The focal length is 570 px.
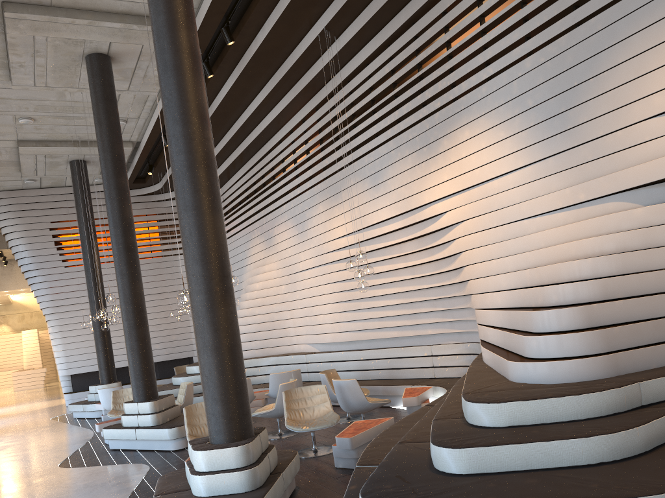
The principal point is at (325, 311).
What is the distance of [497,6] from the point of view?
6.23 m

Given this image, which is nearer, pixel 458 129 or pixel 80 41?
pixel 458 129

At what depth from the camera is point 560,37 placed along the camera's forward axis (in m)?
5.41

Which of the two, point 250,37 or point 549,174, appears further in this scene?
point 250,37

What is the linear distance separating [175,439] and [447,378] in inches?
164

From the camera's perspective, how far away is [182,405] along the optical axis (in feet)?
32.3

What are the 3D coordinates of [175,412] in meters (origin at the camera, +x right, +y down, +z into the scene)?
(-2.33, 1.57, 8.87)

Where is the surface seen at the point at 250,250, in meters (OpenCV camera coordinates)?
(-1.80, -1.44, 13.67)

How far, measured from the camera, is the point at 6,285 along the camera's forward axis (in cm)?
2664

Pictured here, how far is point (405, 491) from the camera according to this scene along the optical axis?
335 centimetres

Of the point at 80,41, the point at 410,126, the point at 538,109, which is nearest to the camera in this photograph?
the point at 538,109

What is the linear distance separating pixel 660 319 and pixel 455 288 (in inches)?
148

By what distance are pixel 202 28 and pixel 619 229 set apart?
639cm

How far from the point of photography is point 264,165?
41.4 feet

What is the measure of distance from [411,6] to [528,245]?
3.57m

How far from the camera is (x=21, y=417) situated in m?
15.2

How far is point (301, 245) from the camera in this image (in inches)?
437

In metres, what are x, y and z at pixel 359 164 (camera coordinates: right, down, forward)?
(0.52, -2.27, 8.85)

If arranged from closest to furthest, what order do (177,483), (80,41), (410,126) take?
(177,483) < (410,126) < (80,41)

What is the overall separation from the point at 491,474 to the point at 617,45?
390 cm

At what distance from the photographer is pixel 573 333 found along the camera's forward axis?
4157 millimetres

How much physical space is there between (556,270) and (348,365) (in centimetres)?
567

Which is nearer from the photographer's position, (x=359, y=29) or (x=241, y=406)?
(x=241, y=406)
